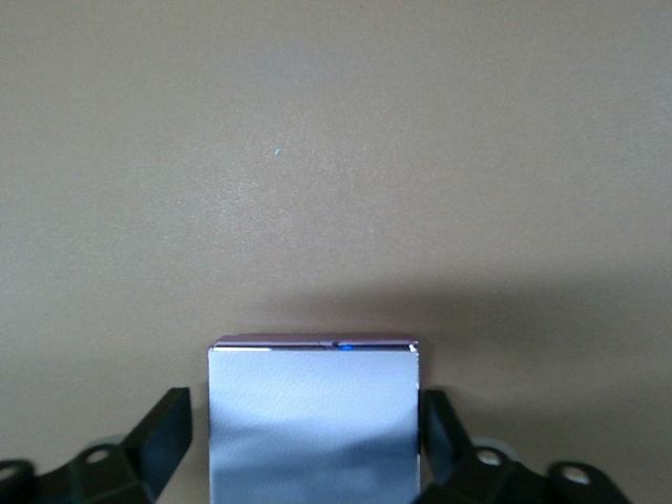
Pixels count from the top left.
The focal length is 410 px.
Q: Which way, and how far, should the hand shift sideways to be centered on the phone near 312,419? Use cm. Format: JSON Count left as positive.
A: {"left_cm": -0.2}
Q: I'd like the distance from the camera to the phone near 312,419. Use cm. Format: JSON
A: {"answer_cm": 13.5}
